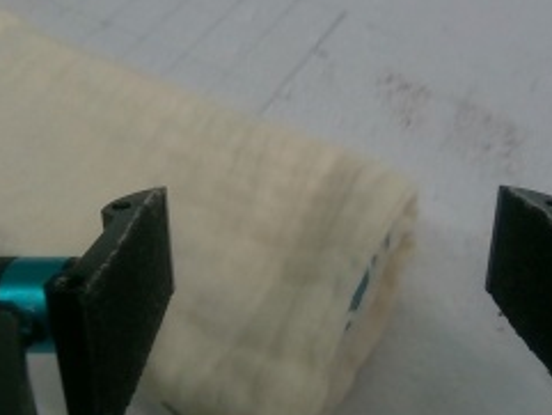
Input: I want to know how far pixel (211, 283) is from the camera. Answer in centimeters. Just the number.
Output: 10.2
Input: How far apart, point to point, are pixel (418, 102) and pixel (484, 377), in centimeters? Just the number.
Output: 8.4
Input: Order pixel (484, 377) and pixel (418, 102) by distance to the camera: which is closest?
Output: pixel (484, 377)
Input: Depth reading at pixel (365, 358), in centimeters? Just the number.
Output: 11.3
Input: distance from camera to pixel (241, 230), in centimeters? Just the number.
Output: 11.2
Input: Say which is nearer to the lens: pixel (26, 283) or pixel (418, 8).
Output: pixel (26, 283)
